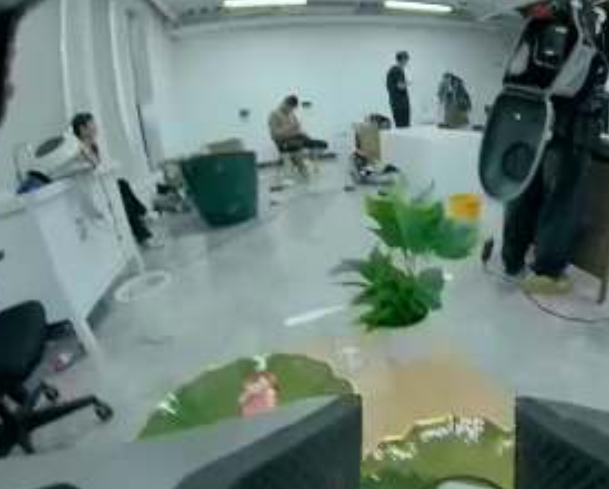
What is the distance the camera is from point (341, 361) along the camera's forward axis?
66.5 cm

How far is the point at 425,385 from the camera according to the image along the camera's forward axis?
0.545 meters

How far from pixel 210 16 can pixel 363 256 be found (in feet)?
17.560

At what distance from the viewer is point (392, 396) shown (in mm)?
546

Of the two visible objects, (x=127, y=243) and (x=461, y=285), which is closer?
(x=461, y=285)

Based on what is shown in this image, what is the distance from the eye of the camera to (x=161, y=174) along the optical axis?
485.1cm

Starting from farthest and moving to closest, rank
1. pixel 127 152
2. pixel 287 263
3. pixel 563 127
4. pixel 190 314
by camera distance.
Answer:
pixel 127 152 > pixel 287 263 > pixel 190 314 > pixel 563 127

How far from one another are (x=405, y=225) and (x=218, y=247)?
8.193ft

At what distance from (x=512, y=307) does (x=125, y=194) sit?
3.072 metres

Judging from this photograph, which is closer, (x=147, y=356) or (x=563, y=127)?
(x=563, y=127)

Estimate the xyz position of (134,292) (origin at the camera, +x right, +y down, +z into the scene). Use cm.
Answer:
(-87.8, 23.9, 178.4)

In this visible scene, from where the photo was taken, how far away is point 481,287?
1547 mm

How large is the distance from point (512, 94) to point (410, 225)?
1029 mm

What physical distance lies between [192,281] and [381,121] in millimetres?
4511

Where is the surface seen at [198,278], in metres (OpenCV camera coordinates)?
(-0.709, 0.227, 2.368)

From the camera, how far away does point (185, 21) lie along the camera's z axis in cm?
529.9

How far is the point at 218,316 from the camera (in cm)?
186.4

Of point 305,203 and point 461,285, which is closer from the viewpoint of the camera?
point 461,285

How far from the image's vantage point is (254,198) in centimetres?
348.8

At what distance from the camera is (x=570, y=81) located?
0.876 metres

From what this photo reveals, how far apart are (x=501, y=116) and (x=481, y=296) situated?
87.1 cm

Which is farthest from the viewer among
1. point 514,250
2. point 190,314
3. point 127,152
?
point 127,152

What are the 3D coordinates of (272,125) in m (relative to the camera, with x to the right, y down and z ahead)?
(-0.520, -1.692, 4.905)
